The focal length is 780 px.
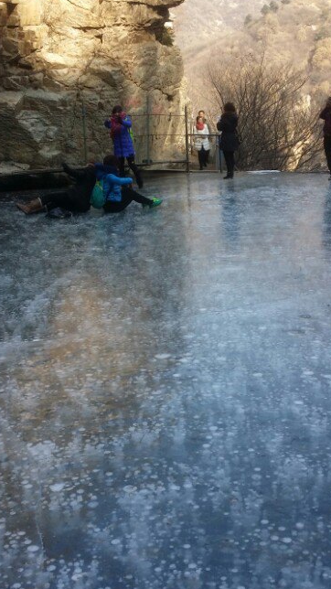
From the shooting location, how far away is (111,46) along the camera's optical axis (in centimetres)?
1724

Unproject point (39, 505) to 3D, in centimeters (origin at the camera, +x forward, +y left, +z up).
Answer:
(320, 51, -85)

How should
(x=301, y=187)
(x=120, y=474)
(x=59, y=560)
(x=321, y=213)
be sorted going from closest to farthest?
1. (x=59, y=560)
2. (x=120, y=474)
3. (x=321, y=213)
4. (x=301, y=187)

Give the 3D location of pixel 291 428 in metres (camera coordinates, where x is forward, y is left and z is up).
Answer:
(3.77, -0.61, -0.65)

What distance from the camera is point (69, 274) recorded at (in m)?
7.49

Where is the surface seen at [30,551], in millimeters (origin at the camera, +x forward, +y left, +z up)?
(2878, 490, -936)

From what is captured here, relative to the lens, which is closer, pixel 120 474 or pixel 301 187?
pixel 120 474

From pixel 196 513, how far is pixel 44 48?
1479 centimetres

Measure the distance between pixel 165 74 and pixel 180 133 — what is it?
1.80 metres

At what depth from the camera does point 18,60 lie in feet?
52.7

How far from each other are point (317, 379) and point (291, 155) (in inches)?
1126

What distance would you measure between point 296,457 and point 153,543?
872 millimetres

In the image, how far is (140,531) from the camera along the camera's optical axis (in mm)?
2963

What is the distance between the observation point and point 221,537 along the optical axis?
290cm

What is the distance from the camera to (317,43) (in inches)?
2879

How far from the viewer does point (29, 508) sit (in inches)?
125

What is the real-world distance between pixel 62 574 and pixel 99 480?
0.66 m

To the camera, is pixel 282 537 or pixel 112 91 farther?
pixel 112 91

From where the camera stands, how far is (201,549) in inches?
112

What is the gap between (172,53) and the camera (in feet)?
61.7

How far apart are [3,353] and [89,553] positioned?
2.52 m

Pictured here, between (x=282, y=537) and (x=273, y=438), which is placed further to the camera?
(x=273, y=438)

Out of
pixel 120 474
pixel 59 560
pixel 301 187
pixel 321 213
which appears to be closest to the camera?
pixel 59 560
